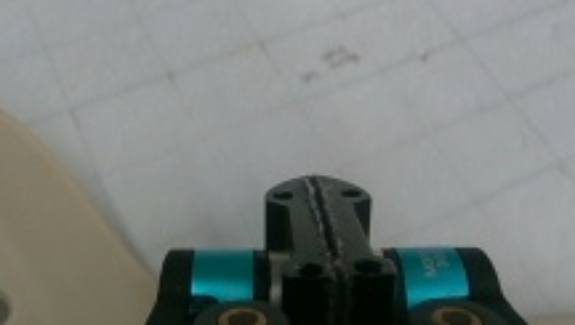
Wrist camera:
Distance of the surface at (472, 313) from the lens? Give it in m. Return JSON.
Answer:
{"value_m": 0.070}
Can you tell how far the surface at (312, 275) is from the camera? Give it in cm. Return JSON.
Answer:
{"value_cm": 7.5}
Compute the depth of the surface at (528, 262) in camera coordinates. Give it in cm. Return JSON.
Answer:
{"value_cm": 12.0}
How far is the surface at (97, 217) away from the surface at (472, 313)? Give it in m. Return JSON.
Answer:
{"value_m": 0.062}
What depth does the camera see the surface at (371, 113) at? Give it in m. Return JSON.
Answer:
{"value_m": 0.136}
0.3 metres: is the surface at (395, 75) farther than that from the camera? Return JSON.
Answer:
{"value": false}
